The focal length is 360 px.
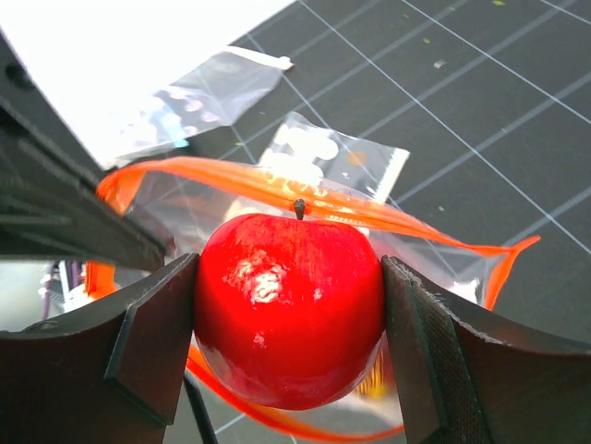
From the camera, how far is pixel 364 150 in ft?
1.473

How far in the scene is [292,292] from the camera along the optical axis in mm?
112

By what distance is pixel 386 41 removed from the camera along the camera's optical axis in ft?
1.700

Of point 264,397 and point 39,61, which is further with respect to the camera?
point 39,61

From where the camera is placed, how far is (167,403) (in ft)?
0.357

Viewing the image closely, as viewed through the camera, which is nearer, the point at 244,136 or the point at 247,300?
the point at 247,300

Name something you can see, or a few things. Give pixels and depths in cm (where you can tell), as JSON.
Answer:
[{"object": "ball", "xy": [278, 315], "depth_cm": 11.1}, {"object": "orange zipper strip", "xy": [278, 190]}]

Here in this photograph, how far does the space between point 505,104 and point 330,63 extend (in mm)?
245

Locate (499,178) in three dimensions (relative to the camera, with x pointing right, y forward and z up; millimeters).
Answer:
(215, 382, 45)

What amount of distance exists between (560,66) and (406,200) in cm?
24.4

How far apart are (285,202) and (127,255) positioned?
0.066 meters

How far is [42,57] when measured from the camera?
564 mm

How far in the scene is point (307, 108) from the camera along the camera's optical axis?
507mm

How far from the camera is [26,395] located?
0.056m

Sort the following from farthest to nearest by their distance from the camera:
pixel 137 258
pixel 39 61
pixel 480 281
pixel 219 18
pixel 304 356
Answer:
pixel 219 18 > pixel 39 61 > pixel 480 281 > pixel 137 258 > pixel 304 356

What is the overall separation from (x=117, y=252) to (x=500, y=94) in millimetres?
453

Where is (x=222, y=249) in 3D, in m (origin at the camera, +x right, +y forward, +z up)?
(-0.026, 0.127, -0.010)

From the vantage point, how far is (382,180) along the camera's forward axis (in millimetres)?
423
